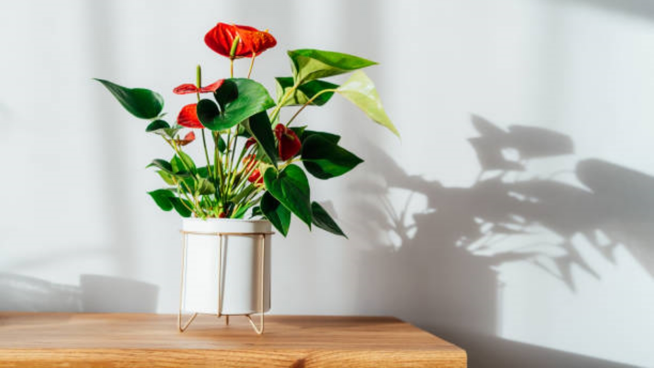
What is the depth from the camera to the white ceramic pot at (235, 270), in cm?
87.7
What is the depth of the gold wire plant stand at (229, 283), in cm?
89.7
